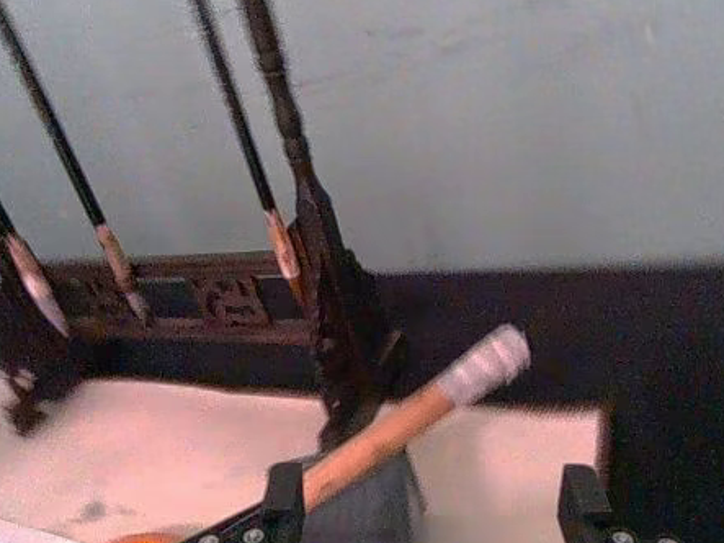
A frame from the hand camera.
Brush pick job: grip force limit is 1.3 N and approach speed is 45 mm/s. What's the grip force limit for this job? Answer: 1.3 N
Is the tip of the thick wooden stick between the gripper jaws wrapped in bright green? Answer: No, the tip is whitish, not green.
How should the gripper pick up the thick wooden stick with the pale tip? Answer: Line the jaws up across the bare wooden shaft and close gently, keeping clear of the dark stand behind it.
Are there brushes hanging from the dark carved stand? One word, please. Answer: Yes
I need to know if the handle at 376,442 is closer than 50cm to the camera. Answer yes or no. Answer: Yes.
